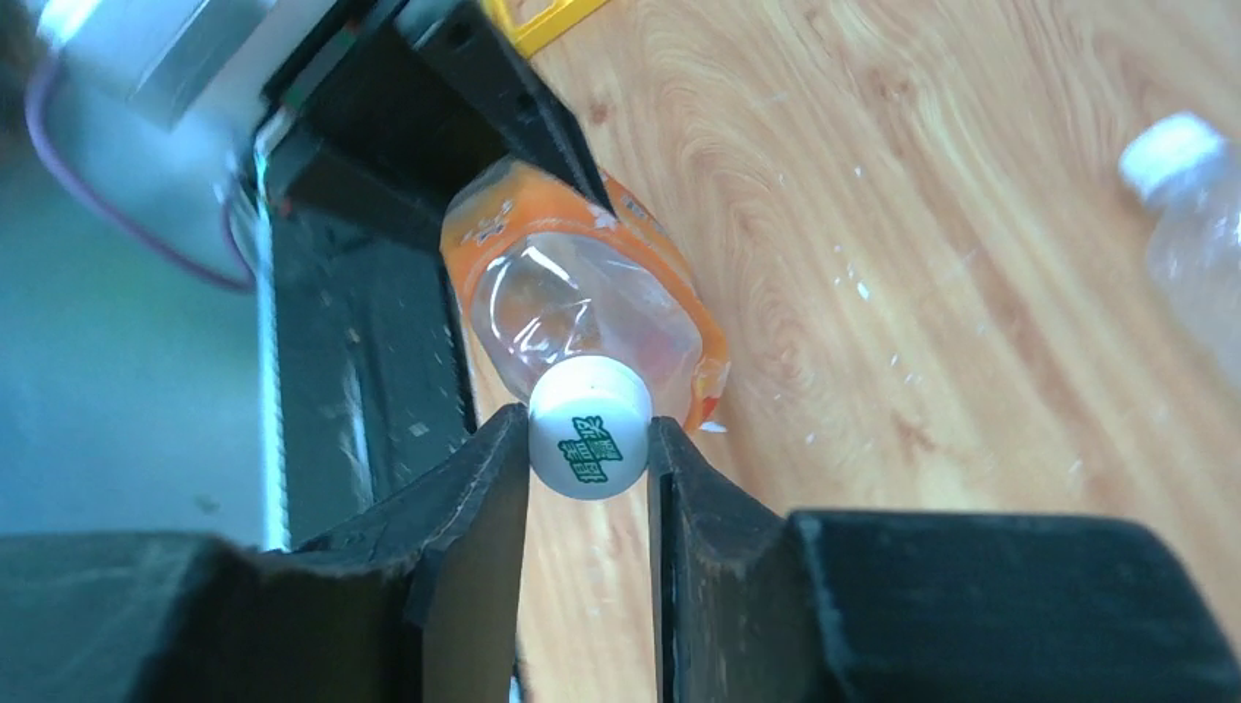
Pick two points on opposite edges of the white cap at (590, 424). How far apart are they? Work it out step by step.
Actual size ≈ 3.3 cm
Edge pixels: (588, 499), (592, 357)
Size in pixels = √((592 − 588)² + (499 − 357)²) = 142 px
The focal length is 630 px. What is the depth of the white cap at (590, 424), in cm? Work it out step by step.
Distance = focal length × actual size / size in pixels = 630 × 3.3 / 142 = 14.6 cm
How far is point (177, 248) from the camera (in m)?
0.46
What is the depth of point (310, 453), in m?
0.36
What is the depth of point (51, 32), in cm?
12.4
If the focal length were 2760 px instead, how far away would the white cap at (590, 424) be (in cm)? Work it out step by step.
Distance = focal length × actual size / size in pixels = 2760 × 3.3 / 142 = 64.1 cm
